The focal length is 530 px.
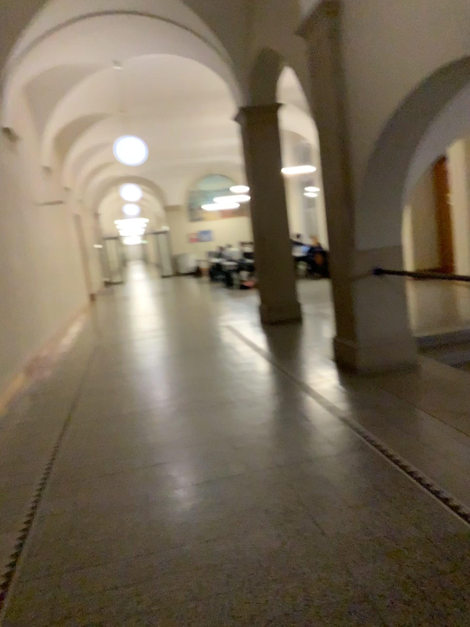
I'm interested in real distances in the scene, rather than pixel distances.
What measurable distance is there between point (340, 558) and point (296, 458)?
41.8 inches

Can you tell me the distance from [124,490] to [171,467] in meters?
0.35

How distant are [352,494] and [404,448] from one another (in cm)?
66

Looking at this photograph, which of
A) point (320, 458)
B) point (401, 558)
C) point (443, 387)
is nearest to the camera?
point (401, 558)

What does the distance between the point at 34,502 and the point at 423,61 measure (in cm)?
372

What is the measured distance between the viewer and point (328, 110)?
15.9 feet

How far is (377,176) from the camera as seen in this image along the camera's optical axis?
449cm

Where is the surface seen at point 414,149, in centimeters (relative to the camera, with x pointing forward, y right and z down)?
(436, 149, -131)

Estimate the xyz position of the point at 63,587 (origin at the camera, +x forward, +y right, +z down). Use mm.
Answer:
(2270, -736, 1215)

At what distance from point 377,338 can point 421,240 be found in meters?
0.99

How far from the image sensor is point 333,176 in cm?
495

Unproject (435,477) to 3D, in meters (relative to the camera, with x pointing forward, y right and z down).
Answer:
(2.85, 1.10, 0.93)

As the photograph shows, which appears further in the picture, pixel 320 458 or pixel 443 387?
pixel 443 387

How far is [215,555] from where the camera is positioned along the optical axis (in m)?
2.38

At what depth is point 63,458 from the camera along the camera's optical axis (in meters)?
3.73

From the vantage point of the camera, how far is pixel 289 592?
6.83 ft

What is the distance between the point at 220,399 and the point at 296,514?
82.7 inches

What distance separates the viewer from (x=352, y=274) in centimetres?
484

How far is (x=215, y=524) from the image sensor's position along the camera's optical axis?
264 centimetres

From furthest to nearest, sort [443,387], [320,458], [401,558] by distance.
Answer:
[443,387], [320,458], [401,558]

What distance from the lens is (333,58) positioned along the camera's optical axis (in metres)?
4.76

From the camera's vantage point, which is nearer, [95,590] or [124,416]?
[95,590]
